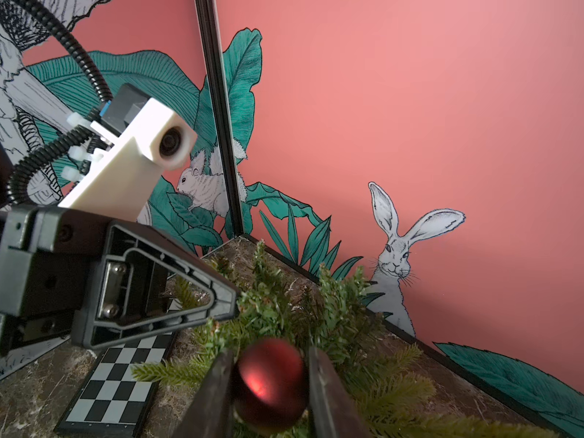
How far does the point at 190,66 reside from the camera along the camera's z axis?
0.588 meters

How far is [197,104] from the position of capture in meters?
0.630

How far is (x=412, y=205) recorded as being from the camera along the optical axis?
0.472 meters

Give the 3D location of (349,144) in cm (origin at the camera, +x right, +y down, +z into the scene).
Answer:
(11.1, -13.7, 50.5)

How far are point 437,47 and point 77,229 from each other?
1.528ft

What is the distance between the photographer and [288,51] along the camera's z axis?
51.5cm

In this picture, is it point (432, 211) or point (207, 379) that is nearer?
point (207, 379)

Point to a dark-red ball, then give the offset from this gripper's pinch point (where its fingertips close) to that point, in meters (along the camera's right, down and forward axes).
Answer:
(270, 387), offset (0.003, -0.007, -0.023)

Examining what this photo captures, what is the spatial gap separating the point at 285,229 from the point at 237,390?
64.3 cm

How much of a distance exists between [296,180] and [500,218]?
38.5 cm

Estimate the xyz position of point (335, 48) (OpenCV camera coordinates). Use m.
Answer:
(0.076, -0.284, 0.458)

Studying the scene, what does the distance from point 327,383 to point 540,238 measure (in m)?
0.449

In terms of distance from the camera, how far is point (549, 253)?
378mm

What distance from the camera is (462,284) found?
46.4cm

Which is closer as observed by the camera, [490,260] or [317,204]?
[490,260]

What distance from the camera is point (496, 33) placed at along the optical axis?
13.30 inches

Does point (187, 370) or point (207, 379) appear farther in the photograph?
point (187, 370)

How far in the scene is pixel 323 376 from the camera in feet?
0.249
